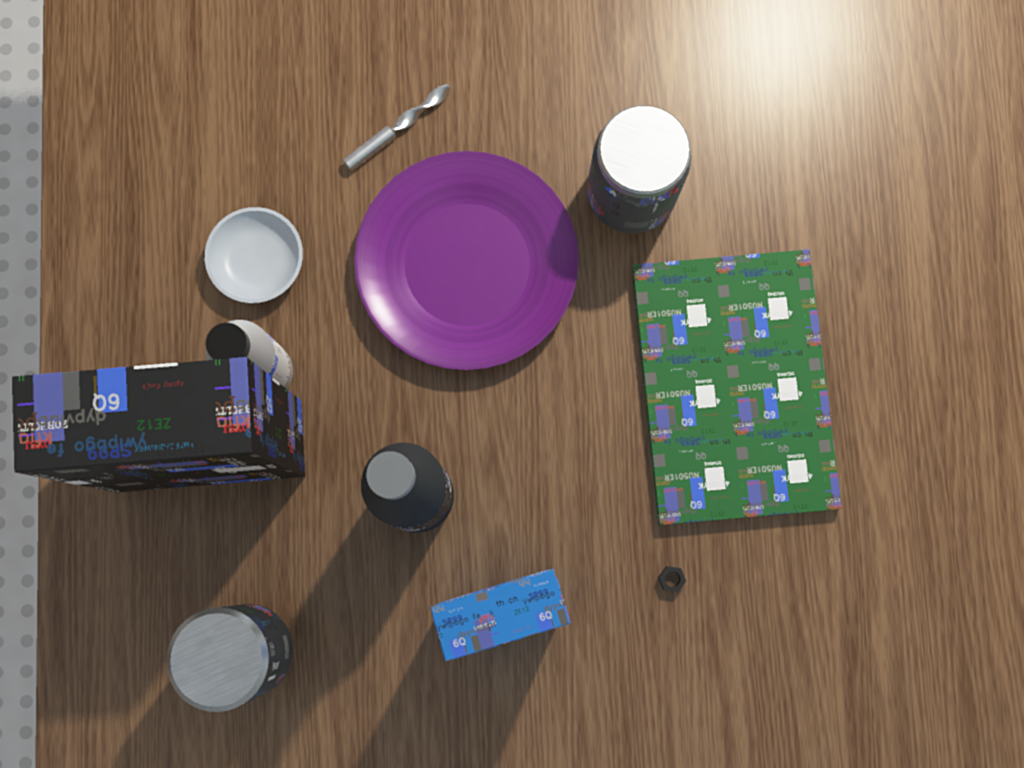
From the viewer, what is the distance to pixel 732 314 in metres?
1.055

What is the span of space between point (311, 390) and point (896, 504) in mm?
490

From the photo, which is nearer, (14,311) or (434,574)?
(434,574)

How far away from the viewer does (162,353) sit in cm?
106.7

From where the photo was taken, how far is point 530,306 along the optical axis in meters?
1.062

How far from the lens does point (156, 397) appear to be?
0.842m

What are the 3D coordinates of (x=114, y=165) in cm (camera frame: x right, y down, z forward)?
(-33.8, -18.6, 109.1)

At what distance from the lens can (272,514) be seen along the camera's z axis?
1.047 meters

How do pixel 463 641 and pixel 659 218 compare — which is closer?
pixel 463 641

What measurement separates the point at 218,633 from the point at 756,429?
1.477 feet

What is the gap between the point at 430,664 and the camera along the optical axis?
1029 millimetres

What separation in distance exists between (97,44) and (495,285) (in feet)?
1.330

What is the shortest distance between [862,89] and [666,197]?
0.778ft

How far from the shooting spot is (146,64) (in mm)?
1104

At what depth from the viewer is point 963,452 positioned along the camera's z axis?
1053 mm

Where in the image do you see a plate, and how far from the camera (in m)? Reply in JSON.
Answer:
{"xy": [466, 260], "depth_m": 1.073}

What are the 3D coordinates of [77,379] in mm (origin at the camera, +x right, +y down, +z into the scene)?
(-286, -3, 844)

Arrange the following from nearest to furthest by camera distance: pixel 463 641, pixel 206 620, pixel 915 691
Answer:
pixel 463 641 < pixel 206 620 < pixel 915 691
